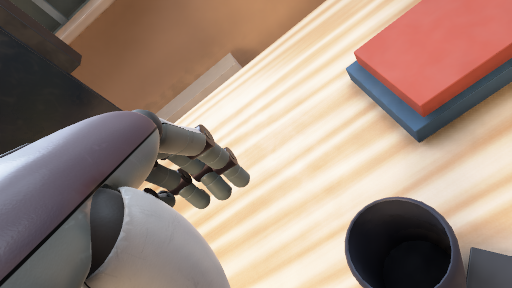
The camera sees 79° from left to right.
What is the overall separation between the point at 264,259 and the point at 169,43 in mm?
1116

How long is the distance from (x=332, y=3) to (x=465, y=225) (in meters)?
0.543

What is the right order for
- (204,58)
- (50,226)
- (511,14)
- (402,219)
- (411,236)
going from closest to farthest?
(50,226) < (402,219) < (411,236) < (511,14) < (204,58)

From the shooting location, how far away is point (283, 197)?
19.92 inches

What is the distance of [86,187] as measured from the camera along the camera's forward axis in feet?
0.245

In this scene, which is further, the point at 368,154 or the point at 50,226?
the point at 368,154

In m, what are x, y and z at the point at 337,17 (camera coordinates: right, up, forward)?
(0.176, 0.273, 0.666)

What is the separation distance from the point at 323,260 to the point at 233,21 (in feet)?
3.858

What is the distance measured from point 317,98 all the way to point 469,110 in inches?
9.43

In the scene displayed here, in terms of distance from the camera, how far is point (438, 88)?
1.282 feet

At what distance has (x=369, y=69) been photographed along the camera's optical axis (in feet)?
1.594

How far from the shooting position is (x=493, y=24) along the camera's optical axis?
1.295 ft

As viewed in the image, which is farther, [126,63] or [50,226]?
[126,63]

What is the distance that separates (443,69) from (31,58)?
669 millimetres

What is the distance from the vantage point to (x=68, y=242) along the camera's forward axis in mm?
64

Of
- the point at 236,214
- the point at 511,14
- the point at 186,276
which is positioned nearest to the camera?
the point at 186,276

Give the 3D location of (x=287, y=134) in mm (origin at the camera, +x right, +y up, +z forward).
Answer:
(58, 18, 572)

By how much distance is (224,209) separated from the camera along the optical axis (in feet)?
1.842

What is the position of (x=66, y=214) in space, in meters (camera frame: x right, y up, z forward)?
(-0.040, -0.015, 0.066)

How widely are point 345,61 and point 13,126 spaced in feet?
2.211

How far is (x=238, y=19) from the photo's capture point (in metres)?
1.351

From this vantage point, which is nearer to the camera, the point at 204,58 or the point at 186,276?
the point at 186,276

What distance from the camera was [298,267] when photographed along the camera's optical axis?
43.3 centimetres
